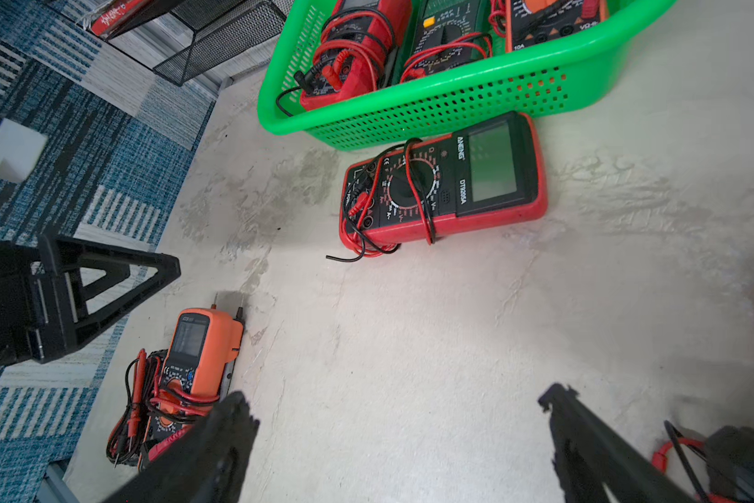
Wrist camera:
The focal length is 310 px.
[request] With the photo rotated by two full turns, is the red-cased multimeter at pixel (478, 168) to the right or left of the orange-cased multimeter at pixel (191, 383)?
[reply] right
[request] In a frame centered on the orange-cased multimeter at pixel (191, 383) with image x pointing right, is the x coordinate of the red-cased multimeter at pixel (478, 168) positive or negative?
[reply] positive
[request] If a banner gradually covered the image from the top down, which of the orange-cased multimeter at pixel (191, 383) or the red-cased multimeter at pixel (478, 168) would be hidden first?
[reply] the red-cased multimeter
